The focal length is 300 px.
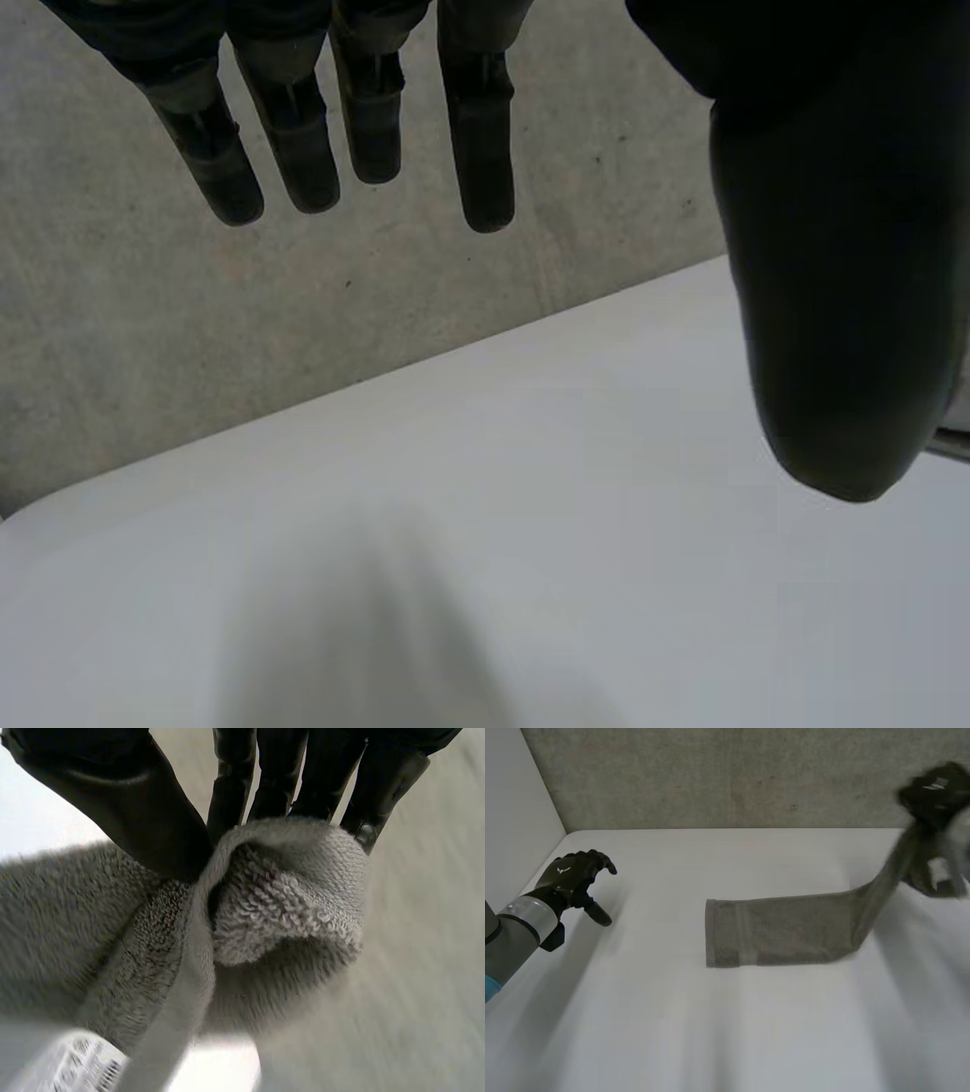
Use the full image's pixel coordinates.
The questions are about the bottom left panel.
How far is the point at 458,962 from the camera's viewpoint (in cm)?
50.0

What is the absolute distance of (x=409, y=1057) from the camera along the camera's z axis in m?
0.544

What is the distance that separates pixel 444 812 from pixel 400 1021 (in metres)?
0.368

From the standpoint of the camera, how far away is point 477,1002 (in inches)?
19.66

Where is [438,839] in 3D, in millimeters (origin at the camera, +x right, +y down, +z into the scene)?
(325, -111, 484)

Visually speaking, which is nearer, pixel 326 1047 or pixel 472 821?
pixel 472 821

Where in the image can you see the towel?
(280, 895)

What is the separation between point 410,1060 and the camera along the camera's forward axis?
0.544 m

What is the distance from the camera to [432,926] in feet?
1.655

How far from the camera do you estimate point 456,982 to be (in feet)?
1.656

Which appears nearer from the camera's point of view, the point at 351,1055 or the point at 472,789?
the point at 472,789

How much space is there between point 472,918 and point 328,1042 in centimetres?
33.9

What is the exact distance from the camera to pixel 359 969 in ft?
1.806

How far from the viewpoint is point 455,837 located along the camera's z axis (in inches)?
18.76

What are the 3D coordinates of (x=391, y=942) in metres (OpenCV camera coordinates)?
(0.269, 0.062, 0.527)

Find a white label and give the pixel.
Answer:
(65, 1065)

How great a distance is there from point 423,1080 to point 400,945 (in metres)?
0.258

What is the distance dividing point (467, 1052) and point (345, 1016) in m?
0.204

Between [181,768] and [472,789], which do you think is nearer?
[472,789]
